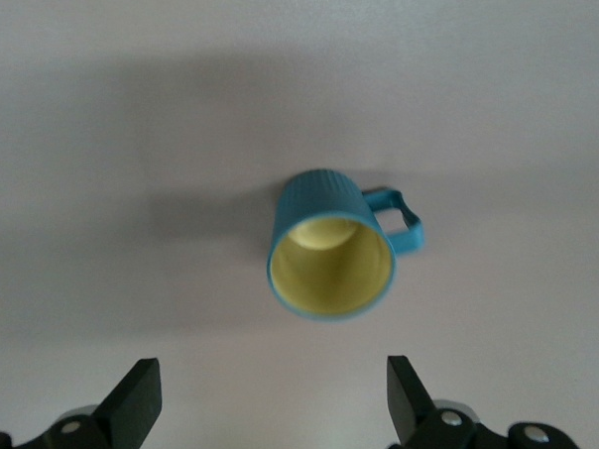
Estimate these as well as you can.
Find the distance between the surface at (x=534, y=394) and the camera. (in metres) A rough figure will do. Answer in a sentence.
The z-distance from the camera to the surface at (x=534, y=394) is 0.43 m.

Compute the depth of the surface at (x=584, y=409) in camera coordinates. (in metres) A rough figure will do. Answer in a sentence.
As far as I can tell, the surface at (x=584, y=409) is 0.44 m from the camera.

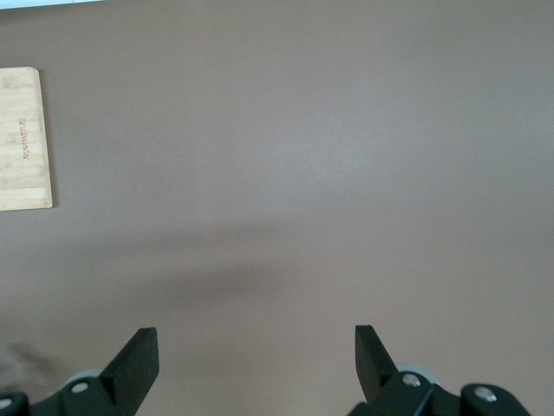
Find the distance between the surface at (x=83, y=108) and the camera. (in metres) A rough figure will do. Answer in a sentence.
The z-distance from the camera to the surface at (x=83, y=108) is 0.58 m.

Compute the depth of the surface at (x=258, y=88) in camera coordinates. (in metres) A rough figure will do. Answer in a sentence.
As far as I can tell, the surface at (x=258, y=88) is 0.57 m from the camera.

